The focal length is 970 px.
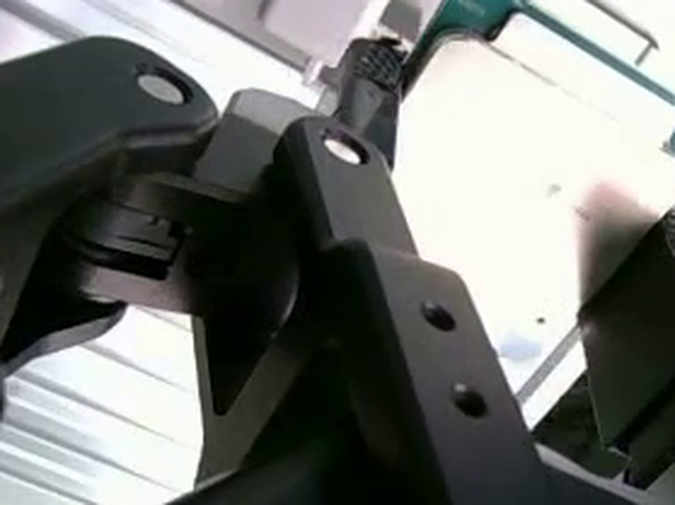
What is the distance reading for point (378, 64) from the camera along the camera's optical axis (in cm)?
14.4

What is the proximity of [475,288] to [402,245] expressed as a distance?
0.178 feet

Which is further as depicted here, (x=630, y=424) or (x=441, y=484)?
(x=630, y=424)

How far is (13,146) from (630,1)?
1.141 ft

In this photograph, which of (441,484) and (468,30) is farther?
(468,30)

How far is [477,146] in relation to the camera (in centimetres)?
14.3

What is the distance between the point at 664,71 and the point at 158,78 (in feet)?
1.115

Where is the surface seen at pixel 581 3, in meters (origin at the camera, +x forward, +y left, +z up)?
(0.388, -0.098, 0.100)

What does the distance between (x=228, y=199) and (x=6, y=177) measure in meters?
0.028

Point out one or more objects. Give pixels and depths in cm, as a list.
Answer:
- cpu (528, 141): 14.2 cm

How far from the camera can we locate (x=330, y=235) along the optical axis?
0.326ft

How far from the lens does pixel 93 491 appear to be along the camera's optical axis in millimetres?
593

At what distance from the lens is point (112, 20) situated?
0.432 m

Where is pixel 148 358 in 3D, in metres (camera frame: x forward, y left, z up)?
(0.531, 0.101, -0.058)

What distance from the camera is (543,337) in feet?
0.526

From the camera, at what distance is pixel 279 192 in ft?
0.367

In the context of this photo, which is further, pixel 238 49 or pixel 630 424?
pixel 238 49

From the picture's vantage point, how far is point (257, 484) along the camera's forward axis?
0.076 m
